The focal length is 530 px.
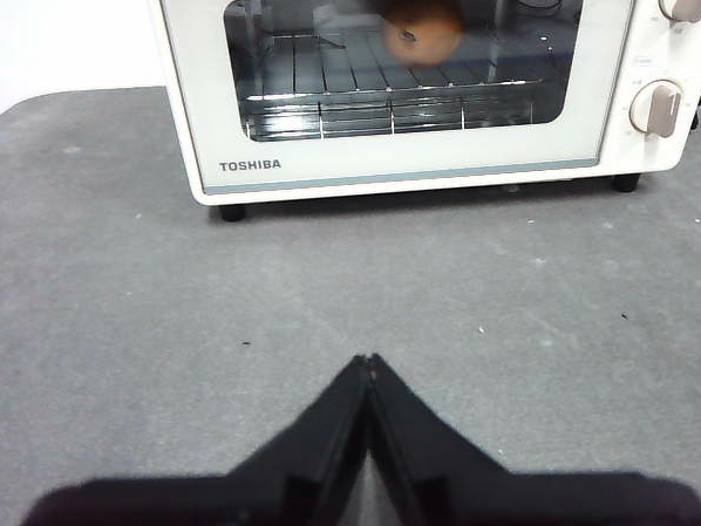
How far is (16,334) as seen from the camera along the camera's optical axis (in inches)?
12.44

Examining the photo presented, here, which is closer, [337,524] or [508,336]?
[337,524]

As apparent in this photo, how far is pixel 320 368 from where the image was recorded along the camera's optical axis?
28.3 cm

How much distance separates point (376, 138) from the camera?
14.56 inches

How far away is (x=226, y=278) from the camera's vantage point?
1.157ft

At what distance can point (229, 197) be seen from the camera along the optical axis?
1.242 ft

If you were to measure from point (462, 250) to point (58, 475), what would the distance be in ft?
0.865

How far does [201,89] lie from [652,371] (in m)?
0.307

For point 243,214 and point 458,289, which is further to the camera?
point 243,214

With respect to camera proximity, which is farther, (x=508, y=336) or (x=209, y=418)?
(x=508, y=336)

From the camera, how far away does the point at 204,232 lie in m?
0.402

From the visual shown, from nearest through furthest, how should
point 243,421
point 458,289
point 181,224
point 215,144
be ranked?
point 243,421 < point 458,289 < point 215,144 < point 181,224

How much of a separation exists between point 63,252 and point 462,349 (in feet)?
0.942

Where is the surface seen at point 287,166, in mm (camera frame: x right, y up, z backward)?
(-44, 68, -375)

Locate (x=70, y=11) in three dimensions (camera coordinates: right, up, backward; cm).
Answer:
(-33.4, 30.2, -64.9)

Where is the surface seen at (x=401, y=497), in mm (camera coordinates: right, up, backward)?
(8, -36, -82)

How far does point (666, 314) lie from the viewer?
30.4cm

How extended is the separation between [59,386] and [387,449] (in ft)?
0.817

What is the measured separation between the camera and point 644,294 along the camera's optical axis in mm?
319

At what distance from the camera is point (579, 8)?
1.090ft

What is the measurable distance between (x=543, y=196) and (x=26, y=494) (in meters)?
0.382

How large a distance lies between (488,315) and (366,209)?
0.486 ft

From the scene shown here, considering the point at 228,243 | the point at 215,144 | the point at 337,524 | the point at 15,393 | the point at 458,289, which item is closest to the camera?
the point at 337,524
